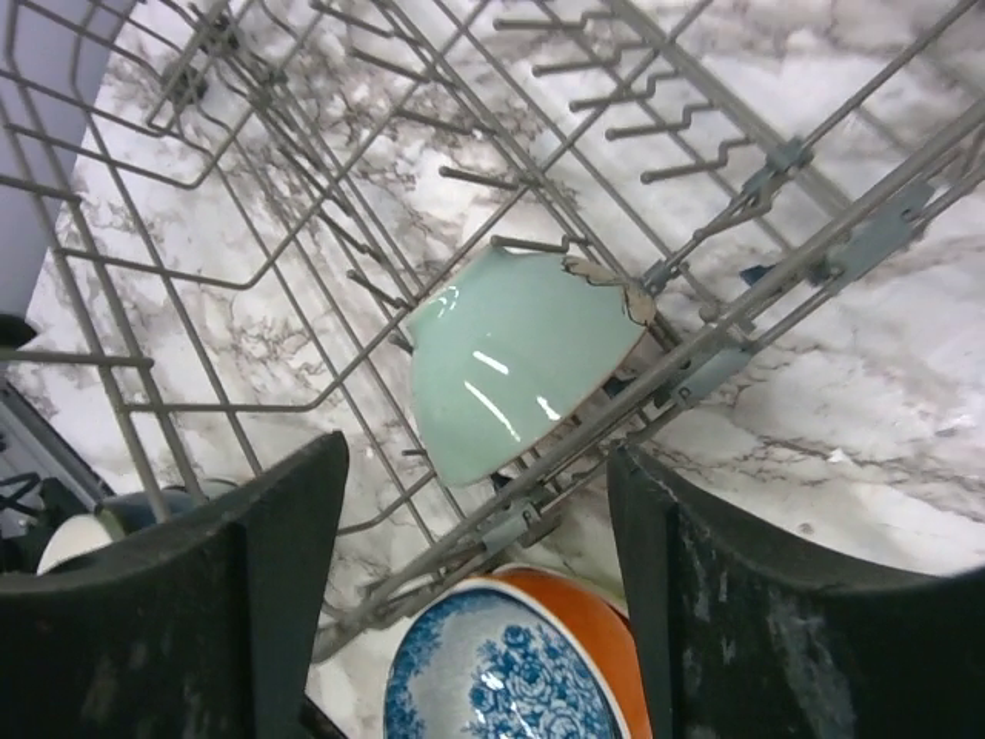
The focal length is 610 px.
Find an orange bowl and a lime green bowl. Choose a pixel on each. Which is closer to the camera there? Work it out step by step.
Orange bowl: at (593, 622), depth ≈ 24.8 cm
Lime green bowl: at (525, 334), depth ≈ 21.4 cm
Comparison: 21.4 < 24.8
Closer: lime green bowl
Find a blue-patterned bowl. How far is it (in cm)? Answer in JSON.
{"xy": [484, 668], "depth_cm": 30.3}
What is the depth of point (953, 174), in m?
0.27
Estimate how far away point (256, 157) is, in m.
0.49
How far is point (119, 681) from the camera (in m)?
0.06
